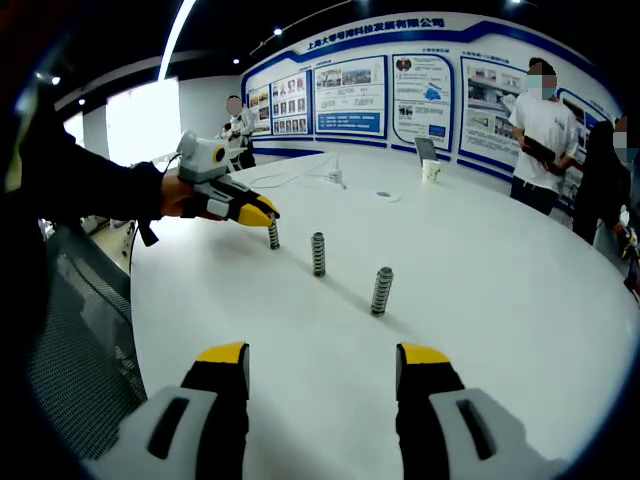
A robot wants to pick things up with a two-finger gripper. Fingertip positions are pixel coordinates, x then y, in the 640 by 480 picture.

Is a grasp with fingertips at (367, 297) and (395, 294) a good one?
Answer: Yes

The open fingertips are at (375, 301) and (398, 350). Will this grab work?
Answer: No

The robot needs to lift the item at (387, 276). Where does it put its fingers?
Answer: [[363, 290], [399, 298]]

